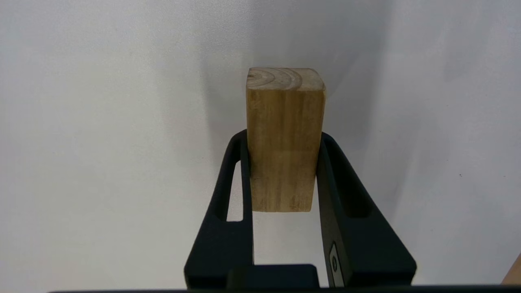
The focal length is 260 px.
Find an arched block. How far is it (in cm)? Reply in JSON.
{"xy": [284, 138], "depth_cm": 10.2}
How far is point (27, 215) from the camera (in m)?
0.172
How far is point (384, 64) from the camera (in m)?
0.125
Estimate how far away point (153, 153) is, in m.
0.149
